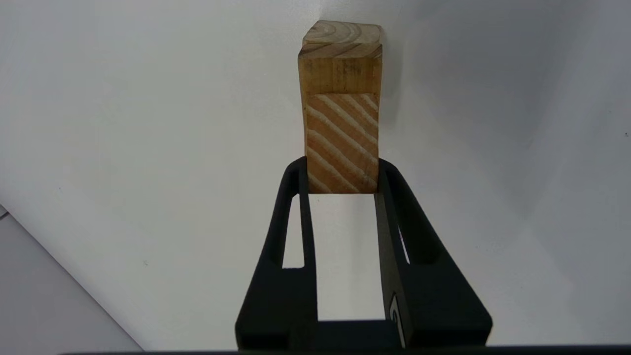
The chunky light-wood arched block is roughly 1.0 in across.
